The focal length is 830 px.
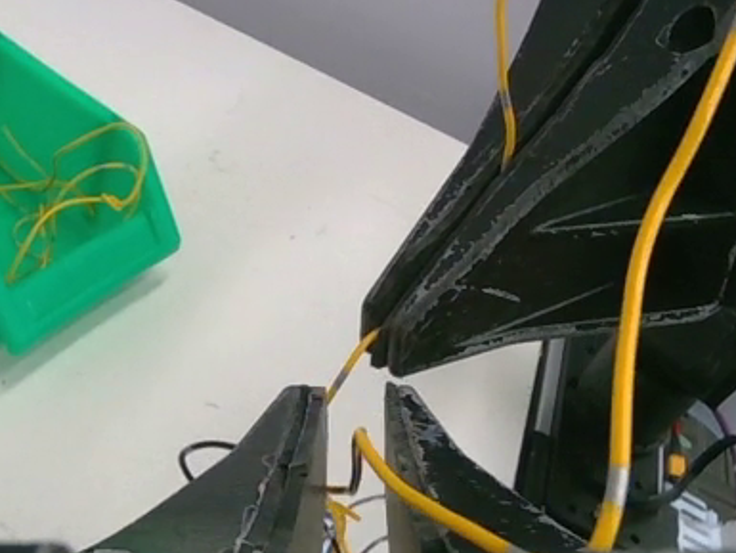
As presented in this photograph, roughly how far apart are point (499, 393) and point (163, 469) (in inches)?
8.43

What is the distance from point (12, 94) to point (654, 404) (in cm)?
40.3

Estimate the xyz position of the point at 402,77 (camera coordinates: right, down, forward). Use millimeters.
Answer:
(31, -180, 762)

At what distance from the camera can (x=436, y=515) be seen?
0.084 meters

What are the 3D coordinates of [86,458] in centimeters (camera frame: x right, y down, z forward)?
(-13.1, 8.5, 38.2)

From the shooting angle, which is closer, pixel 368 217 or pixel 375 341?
pixel 375 341

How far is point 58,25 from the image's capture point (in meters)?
0.630

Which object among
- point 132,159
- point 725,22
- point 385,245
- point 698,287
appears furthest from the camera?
point 385,245

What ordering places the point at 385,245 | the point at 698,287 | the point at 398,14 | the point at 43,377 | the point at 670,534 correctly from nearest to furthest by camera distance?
the point at 698,287 < the point at 43,377 < the point at 670,534 < the point at 385,245 < the point at 398,14

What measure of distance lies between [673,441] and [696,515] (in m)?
0.046

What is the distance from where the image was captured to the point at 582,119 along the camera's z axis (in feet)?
0.497

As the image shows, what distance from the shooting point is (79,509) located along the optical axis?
36.4 cm

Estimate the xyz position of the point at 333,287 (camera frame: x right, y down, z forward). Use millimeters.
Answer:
(-22, 8, 524)

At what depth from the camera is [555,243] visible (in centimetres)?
16.5

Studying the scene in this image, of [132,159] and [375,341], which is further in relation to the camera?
[132,159]

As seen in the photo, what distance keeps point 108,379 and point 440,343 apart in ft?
0.980

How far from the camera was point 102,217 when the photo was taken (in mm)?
436

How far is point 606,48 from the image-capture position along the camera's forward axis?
158 mm

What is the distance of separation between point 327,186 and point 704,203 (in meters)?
0.438

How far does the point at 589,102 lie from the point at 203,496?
3.99 inches

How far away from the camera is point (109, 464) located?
384mm

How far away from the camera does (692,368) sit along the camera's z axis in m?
0.445

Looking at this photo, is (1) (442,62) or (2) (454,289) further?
(1) (442,62)
